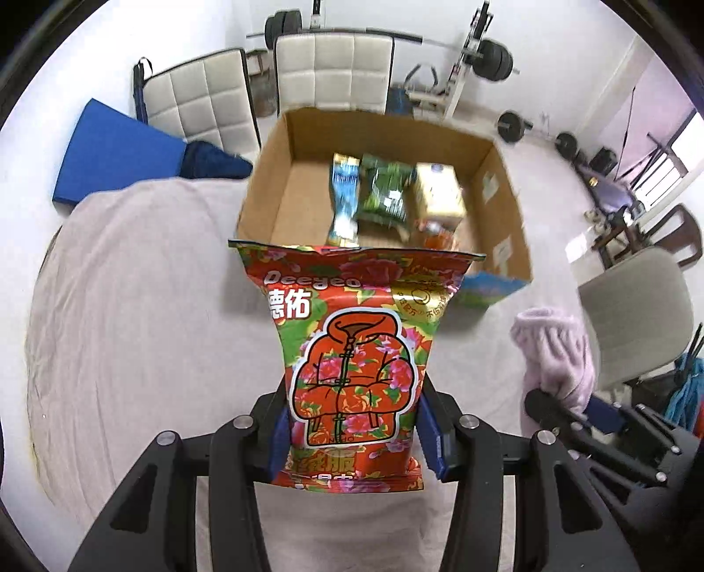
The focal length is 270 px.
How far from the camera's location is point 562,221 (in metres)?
1.400

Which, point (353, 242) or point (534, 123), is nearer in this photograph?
point (353, 242)

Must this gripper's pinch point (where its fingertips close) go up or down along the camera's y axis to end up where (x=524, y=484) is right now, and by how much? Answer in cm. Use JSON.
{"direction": "down", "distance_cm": 2.6}

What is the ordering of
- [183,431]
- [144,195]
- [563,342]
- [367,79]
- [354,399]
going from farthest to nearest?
[367,79]
[144,195]
[183,431]
[563,342]
[354,399]

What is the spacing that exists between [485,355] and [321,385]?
0.956 feet

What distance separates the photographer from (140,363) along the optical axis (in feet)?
0.849

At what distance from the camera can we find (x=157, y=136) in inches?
20.11

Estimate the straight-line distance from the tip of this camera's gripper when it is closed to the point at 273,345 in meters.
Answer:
0.193

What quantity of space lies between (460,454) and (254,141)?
98.5cm

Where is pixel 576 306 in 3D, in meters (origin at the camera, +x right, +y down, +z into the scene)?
(0.395, 0.020, 0.364)

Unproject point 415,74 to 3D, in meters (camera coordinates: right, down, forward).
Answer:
(0.398, -1.525, 1.346)

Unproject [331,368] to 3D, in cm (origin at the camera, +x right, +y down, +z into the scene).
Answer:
(-0.9, 2.6, 9.4)

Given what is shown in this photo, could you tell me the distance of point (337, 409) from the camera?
93mm

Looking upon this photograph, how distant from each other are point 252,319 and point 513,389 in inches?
13.82

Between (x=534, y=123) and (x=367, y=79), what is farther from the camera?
(x=534, y=123)

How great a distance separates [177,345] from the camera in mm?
277

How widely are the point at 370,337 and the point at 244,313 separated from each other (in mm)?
253

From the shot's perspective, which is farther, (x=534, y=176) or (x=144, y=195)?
(x=534, y=176)

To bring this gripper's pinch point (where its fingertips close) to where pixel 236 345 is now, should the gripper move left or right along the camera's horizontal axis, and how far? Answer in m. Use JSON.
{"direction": "left", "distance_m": 0.142}

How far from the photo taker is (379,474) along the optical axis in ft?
0.302

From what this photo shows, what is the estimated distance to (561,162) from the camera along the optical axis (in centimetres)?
168.6

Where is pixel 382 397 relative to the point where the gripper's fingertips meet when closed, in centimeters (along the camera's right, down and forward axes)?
(0.9, 0.3, -3.6)

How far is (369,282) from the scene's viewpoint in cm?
9.9

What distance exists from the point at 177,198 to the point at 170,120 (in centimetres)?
55.1

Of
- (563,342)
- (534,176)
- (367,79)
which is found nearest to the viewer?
(563,342)

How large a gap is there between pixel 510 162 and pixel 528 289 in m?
1.723

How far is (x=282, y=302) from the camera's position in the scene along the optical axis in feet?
0.315
